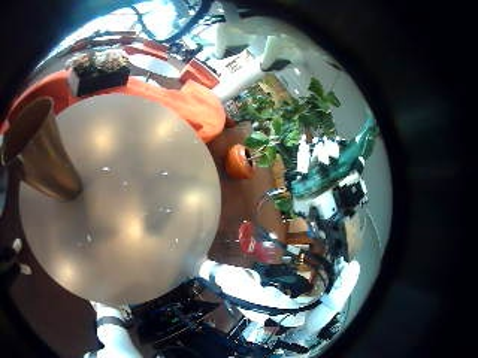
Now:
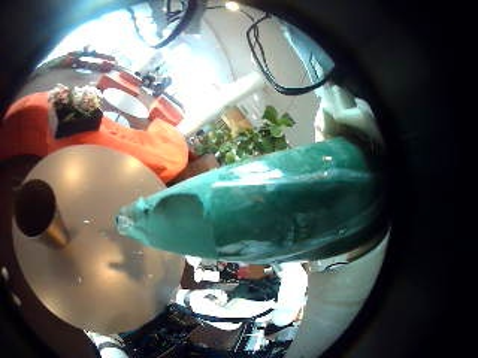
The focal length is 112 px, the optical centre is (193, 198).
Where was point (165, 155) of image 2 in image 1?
[200, 116]
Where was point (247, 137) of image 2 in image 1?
[291, 107]
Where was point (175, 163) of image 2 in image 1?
[211, 125]
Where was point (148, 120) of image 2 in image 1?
[180, 82]
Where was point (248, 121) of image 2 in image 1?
[289, 93]
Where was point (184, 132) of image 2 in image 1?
[220, 95]
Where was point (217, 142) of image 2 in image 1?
[258, 107]
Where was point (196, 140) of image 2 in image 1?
[233, 105]
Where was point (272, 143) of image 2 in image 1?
[319, 118]
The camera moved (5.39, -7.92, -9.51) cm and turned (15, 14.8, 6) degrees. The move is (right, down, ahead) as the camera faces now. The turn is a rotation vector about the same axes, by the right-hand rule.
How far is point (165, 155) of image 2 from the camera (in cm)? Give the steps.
Match in image 1: (200, 116)
Lens distortion: too large to triangulate
Depth ≈ 161.7 cm
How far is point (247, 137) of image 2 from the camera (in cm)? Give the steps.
Match in image 1: (291, 107)
Lens distortion: too large to triangulate
Depth ≈ 176.2 cm
